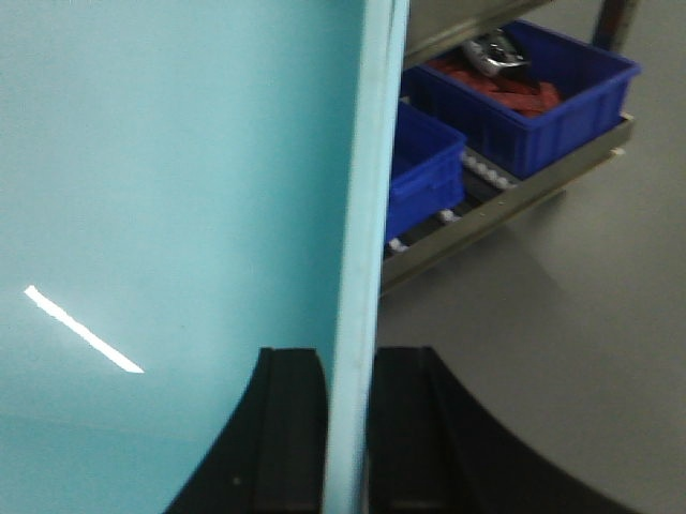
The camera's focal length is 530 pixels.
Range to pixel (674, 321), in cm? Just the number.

128.9

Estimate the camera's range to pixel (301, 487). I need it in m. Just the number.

0.078

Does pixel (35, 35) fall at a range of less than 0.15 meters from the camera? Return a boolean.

false

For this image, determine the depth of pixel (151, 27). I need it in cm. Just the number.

18.0

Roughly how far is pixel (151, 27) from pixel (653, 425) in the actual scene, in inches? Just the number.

48.1

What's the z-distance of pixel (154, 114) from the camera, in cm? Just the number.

17.9

